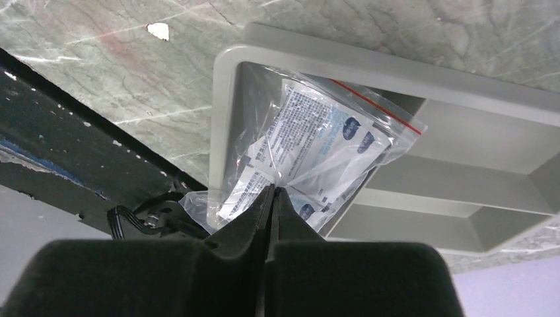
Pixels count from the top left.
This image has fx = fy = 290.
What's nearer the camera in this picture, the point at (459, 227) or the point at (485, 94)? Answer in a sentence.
Between the point at (459, 227) and the point at (485, 94), the one more in the foreground is the point at (485, 94).
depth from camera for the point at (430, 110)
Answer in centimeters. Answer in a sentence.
From the lens, the point at (430, 110) is about 16.8 centimeters away.
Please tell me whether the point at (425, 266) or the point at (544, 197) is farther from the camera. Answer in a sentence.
Between the point at (425, 266) and the point at (544, 197), the one lying at greater depth is the point at (544, 197).
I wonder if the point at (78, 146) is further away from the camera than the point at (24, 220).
no
